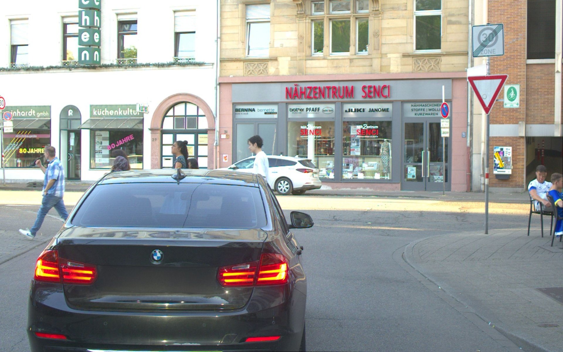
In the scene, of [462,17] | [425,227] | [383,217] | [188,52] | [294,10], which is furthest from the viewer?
[188,52]

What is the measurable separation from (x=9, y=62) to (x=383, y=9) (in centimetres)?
1804

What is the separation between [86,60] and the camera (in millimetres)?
45178

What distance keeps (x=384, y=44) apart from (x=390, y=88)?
1.79 m

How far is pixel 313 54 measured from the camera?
135ft

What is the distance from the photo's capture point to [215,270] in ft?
19.1

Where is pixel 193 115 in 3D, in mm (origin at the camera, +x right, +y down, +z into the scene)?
(-3742, -2454, 43446)

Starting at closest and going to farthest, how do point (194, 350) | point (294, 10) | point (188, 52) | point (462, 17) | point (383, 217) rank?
point (194, 350)
point (383, 217)
point (462, 17)
point (294, 10)
point (188, 52)

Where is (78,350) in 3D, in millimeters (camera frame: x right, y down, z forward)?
(-1172, 1030, 5841)

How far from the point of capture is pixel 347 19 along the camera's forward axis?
1608 inches

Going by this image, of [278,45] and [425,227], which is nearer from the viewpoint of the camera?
[425,227]

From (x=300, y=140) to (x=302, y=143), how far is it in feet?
1.05

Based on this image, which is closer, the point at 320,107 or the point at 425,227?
the point at 425,227

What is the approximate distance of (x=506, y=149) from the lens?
124 ft

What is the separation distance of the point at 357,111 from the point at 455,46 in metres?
4.83

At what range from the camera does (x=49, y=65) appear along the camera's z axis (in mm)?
45685

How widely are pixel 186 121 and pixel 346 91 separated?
24.4ft

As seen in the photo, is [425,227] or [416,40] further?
[416,40]

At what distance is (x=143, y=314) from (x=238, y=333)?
0.56 metres

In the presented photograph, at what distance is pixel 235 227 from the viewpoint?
251 inches

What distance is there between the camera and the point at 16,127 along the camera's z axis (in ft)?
145

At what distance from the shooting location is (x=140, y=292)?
5846 mm

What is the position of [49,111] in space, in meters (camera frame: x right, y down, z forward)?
(-10.49, -2.75, 45.89)
